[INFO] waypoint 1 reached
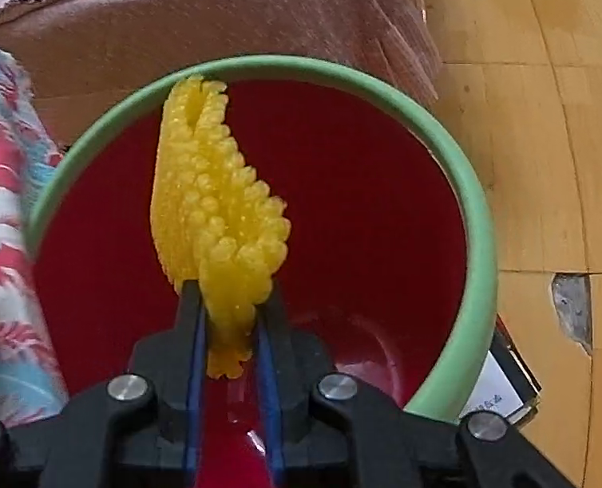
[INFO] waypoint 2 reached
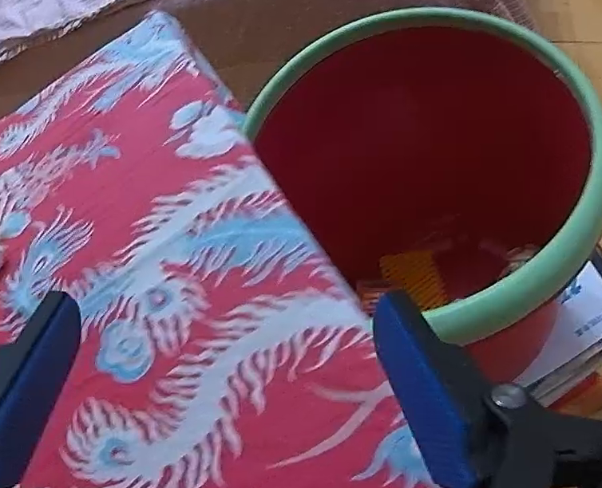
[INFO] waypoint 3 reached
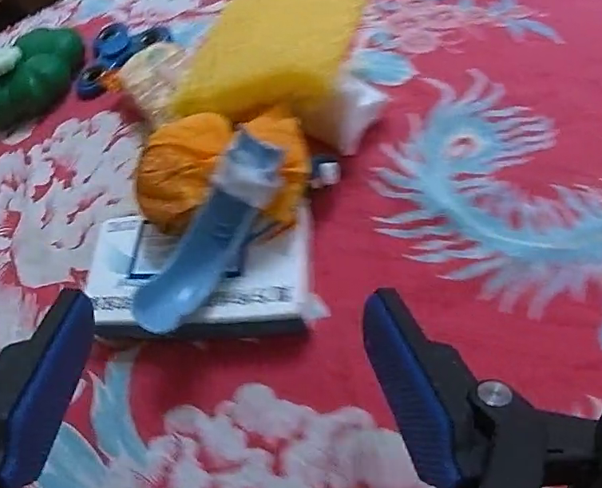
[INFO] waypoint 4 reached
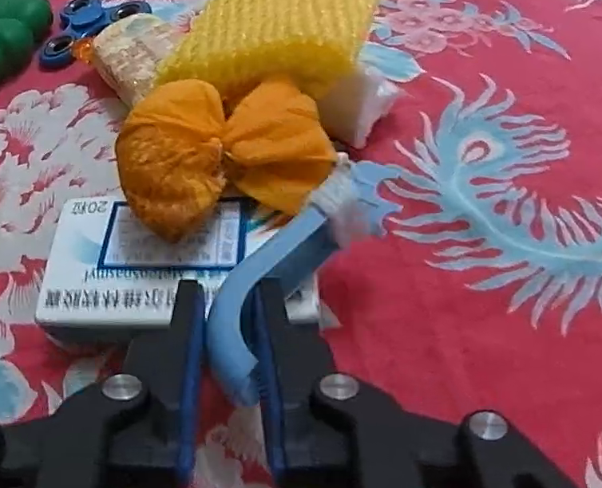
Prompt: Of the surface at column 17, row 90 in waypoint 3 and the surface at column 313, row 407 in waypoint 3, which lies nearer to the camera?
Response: the surface at column 313, row 407 in waypoint 3

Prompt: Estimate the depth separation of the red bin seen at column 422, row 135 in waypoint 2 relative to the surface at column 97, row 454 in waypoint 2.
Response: about 19.6 centimetres

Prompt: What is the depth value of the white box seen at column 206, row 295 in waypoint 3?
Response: about 15.9 centimetres

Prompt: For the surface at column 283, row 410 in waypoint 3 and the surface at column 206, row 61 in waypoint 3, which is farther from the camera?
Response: the surface at column 206, row 61 in waypoint 3

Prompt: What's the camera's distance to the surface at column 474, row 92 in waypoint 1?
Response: about 92.5 centimetres

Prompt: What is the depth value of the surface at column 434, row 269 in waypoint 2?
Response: about 47.0 centimetres

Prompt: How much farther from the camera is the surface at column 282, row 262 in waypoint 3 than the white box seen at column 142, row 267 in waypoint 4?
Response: 2.7 centimetres

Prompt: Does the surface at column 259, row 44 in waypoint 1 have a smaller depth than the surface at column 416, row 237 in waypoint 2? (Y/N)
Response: N

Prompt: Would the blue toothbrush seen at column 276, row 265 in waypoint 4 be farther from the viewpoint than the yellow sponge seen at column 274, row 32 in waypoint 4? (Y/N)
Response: N

